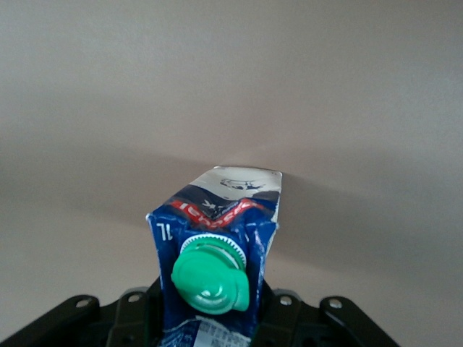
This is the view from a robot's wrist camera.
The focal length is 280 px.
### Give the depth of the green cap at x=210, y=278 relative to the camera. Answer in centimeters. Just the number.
10.3

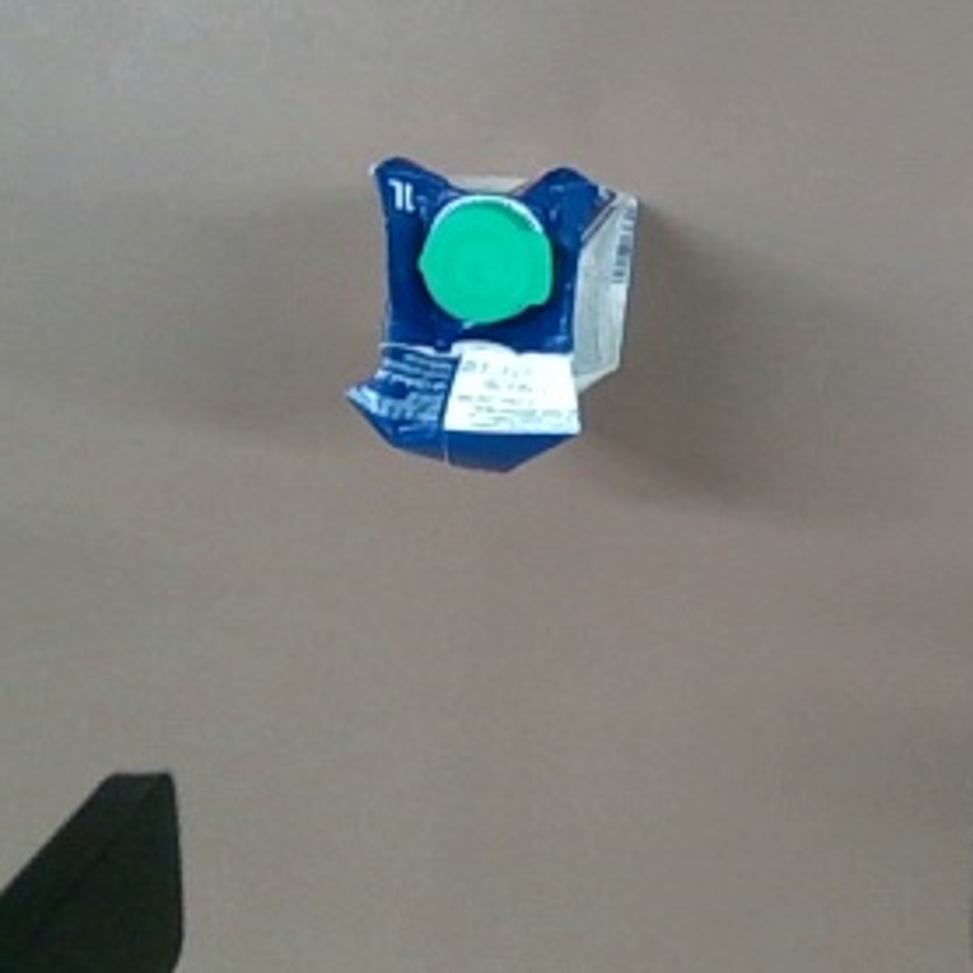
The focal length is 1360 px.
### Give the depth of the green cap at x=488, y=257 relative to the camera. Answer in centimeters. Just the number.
34.6

